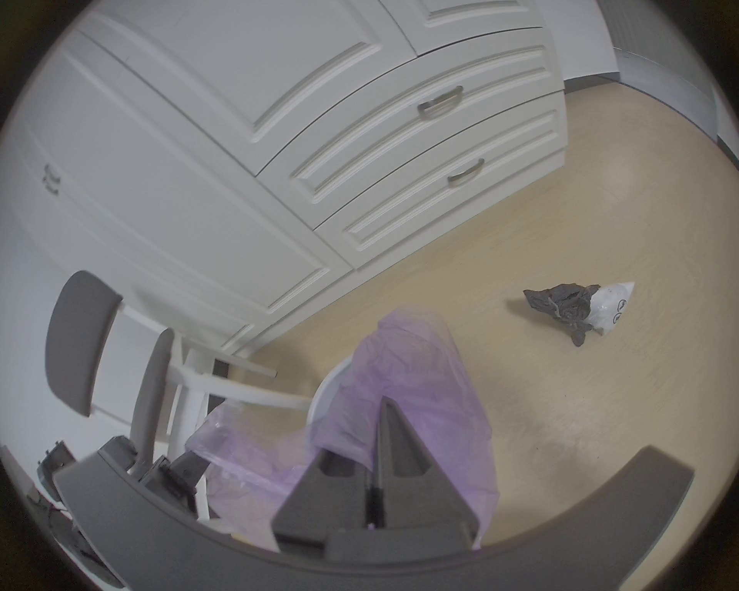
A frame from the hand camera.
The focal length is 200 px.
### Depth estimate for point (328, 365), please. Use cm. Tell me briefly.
The scene depth at point (328, 365) is 59.3 cm.

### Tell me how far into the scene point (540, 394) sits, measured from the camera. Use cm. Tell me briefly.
The distance between the lens and point (540, 394) is 27.5 cm.

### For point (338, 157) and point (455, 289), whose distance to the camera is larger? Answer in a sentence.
Of point (338, 157) and point (455, 289), the one with the larger depth is point (455, 289).

